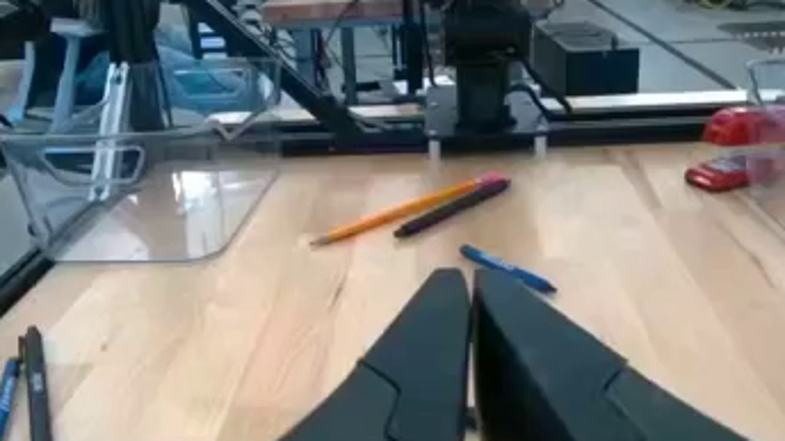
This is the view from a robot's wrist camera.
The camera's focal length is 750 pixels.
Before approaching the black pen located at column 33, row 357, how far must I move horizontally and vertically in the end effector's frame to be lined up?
Left by 22.9 centimetres and down by 19.5 centimetres
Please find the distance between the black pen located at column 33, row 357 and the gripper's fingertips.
About 41.1 centimetres
